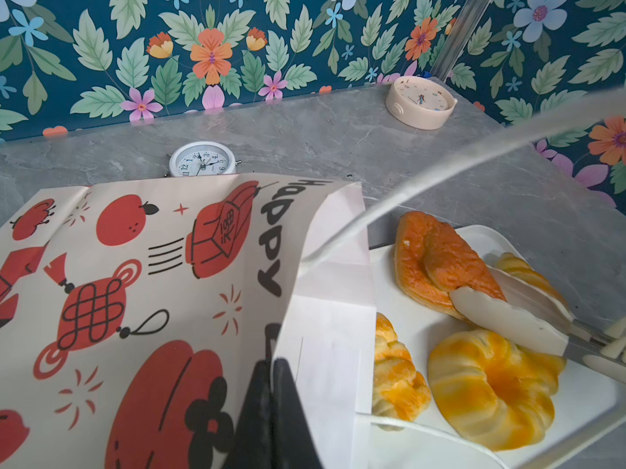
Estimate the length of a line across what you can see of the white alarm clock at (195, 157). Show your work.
Actual size ≈ 7.9 cm
Opposite edges: (169, 159), (234, 156)
Apparent size = √((234 - 169)² + (159 - 156)²) = 65 px
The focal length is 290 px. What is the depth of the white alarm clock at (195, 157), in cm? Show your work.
Depth = focal length × actual size / apparent size = 290 × 7.9 / 65 = 35.2 cm
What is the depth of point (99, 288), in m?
0.158
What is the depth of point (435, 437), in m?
0.260
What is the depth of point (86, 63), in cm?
41.4
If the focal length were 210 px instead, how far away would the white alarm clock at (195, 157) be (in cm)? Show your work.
Depth = focal length × actual size / apparent size = 210 × 7.9 / 65 = 25.5 cm
